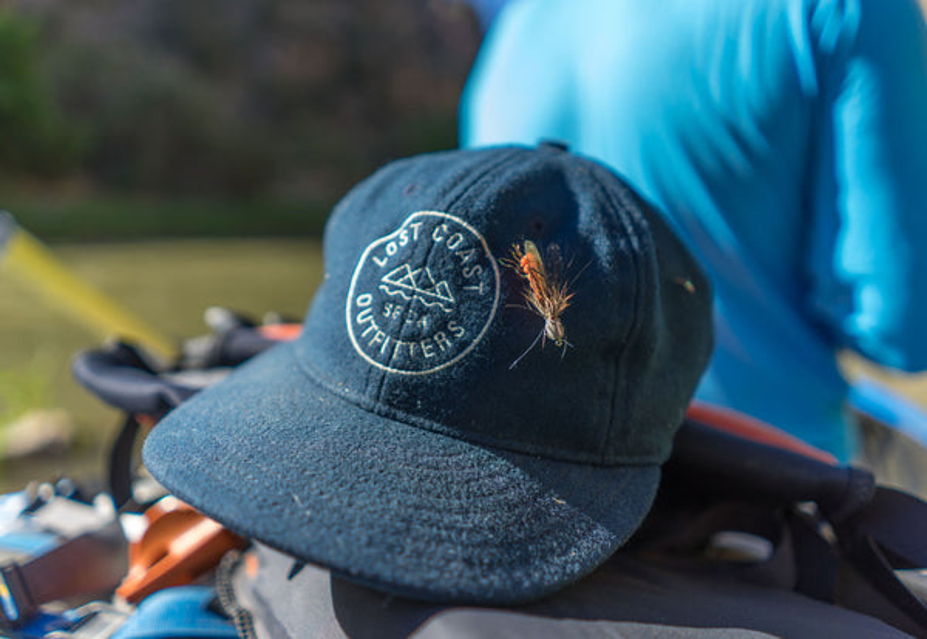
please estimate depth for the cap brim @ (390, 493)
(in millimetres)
About 400 millimetres

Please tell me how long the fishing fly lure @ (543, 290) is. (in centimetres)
About 5.0 centimetres

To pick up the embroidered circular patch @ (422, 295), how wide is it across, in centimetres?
About 7.0 centimetres

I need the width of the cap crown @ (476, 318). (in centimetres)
About 16.5 centimetres

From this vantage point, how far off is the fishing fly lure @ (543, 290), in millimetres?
About 423 millimetres

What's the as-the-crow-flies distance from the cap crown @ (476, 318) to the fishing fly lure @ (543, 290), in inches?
About 1.2 inches

